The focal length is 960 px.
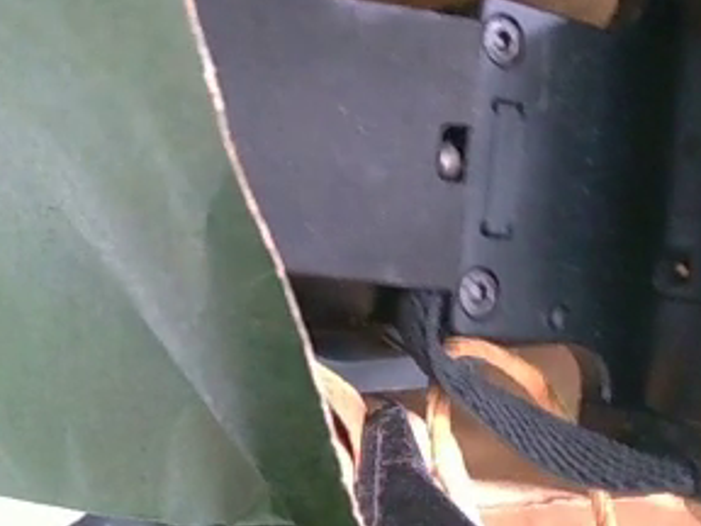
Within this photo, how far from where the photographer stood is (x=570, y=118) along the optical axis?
0.474 ft

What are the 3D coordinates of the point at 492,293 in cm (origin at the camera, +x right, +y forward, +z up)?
(2.1, 14.1, -0.5)

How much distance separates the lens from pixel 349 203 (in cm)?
13.0

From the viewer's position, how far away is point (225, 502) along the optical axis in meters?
0.096

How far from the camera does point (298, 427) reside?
0.287ft

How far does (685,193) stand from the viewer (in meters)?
0.133

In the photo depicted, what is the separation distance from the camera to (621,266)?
0.150m

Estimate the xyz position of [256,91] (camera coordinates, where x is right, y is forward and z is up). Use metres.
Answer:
(-0.012, 0.124, 0.022)

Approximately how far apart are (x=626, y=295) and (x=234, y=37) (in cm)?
7.2

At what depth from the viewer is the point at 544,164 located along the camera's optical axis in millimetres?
143

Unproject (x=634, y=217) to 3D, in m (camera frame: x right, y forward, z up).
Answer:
(0.045, 0.149, 0.007)

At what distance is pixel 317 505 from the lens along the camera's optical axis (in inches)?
3.52

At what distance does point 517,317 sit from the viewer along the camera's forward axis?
0.142 meters

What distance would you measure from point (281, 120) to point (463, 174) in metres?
0.029
